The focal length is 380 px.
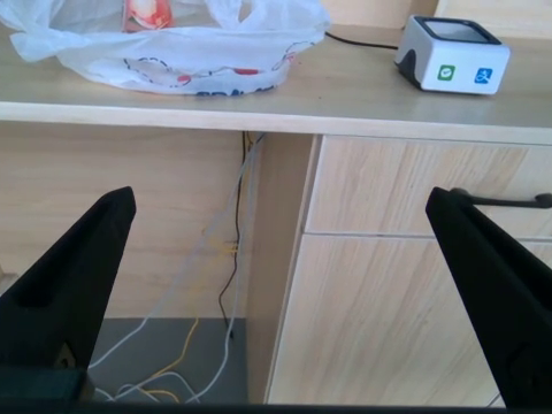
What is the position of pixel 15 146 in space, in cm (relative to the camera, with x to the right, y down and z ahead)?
(-61.5, -14.2, 85.2)

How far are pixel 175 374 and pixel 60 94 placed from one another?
3.205ft

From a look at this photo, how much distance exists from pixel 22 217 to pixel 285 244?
2.733 ft

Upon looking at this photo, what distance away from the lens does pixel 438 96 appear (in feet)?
1.519

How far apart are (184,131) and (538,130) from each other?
0.673m

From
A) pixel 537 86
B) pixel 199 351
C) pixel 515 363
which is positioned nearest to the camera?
pixel 515 363

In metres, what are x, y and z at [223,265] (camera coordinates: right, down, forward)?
(-0.157, 0.177, 1.117)

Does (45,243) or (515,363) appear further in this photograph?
(45,243)

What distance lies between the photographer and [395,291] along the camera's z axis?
0.551 metres

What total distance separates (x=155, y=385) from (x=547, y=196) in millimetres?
1069

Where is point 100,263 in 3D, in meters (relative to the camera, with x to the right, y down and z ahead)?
(-0.048, 0.016, 0.099)

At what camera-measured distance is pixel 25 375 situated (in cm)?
6.1

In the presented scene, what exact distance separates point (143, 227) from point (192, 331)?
0.406 meters

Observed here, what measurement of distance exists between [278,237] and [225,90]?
0.281 m

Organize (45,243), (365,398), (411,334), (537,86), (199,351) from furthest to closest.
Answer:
(199,351)
(45,243)
(365,398)
(411,334)
(537,86)

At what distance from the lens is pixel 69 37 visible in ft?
1.054

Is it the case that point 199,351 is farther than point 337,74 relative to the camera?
Yes

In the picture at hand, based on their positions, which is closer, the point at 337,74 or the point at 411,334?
the point at 337,74

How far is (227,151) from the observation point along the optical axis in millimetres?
896

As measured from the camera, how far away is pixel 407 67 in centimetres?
49.3

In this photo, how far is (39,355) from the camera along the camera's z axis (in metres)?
0.070

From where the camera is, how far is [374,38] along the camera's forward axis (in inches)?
27.97

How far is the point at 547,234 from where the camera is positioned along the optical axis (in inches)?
19.96
